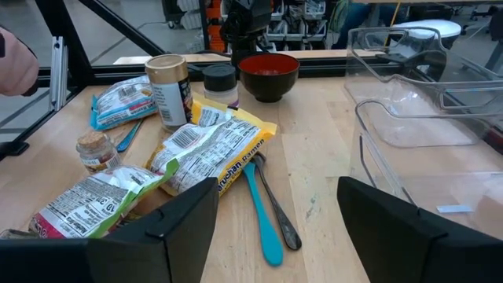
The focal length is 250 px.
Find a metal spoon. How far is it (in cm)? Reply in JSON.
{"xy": [292, 239], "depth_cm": 25.7}
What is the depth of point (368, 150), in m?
0.23
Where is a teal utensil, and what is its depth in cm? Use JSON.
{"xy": [269, 240], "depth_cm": 25.4}
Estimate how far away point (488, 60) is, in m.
2.53
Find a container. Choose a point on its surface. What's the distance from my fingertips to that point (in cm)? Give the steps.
Where the fingertips would meet: at (277, 186), depth ≈ 10.9 cm
Container: at (167, 71), depth ≈ 35.3 cm
Ahead = object depth - fingertip depth = 35.3 - 10.9 = 24.4 cm
Right of the fingertips ≈ -13.0 cm
Down from the fingertips ≈ -11.9 cm
Straight-line distance = sqrt(ahead^2 + right^2 + down^2) = sqrt(24.4^2 + (-13.0)^2 + (-11.9)^2) = 30.1 cm
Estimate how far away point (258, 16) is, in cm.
48.8
